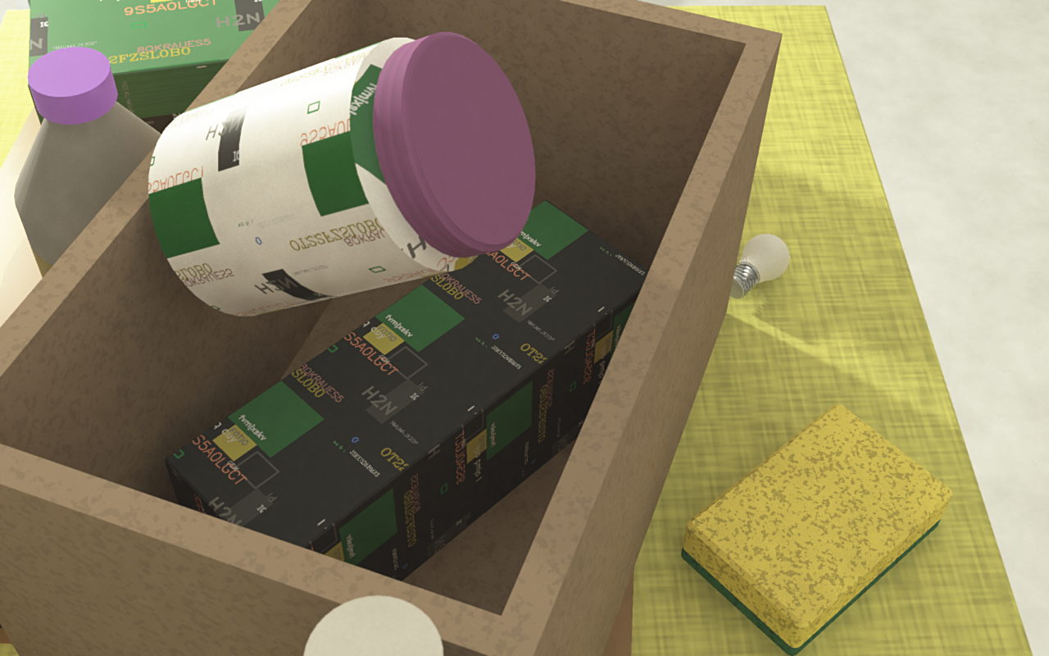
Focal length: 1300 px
Of the sponge at (814, 527) and the jar at (344, 176), the one with the larger depth is the sponge.
Measured in 3D, the distance from the box at (424, 405) to the sponge at (814, 527) is 6.7 inches.
For the box at (424, 405) versus the bulb at (760, 263), the deeper object is the bulb.
As far as I can tell, pixel (519, 59) is 22.6 inches from the camera.
